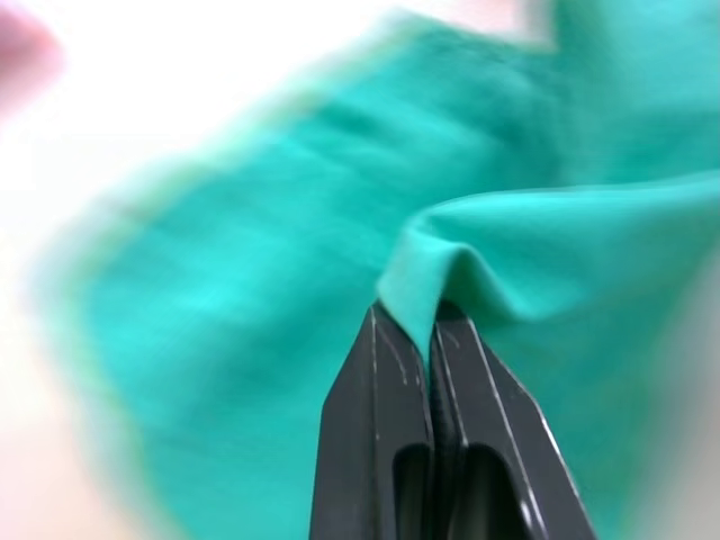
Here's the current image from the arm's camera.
Q1. what's the real distance the cloth seen at (451,271) to the surface at (266,164)
Use cm.
A1. 14.6 centimetres.

Q2. How far does the camera sit from the cloth seen at (451,271)? Use cm.
A2. 7.9 centimetres.

Q3. What's the depth to the surface at (266,164)? Use cm.
A3. 20.4 centimetres.

Q4. Depth comparison between the surface at (323,435) and the surface at (153,223): which is farther?
A4. The surface at (153,223).

Q5. Less than 4 centimetres between the lens and the surface at (450,421)?
A5. No.

Q6. Find the depth of the surface at (390,359). Use cm.
A6. 6.8 centimetres.

Q7. camera to the surface at (356,351) distance pls
Use cm.
A7. 7.0 centimetres.

Q8. Under 4 centimetres from the camera, the surface at (372,321)?
A8. No.

